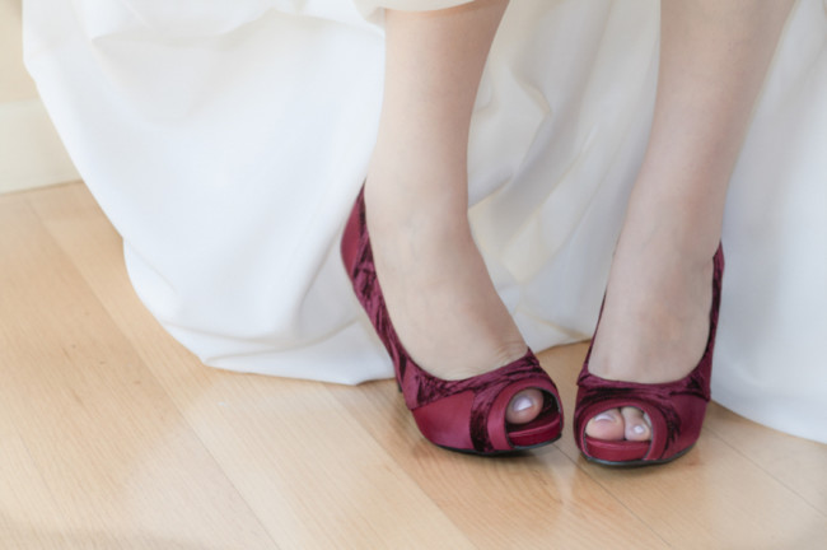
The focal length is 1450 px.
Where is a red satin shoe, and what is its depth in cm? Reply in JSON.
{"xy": [451, 399], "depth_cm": 104.1}
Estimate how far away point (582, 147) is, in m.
1.18
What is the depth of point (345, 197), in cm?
111.8
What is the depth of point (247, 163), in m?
1.15
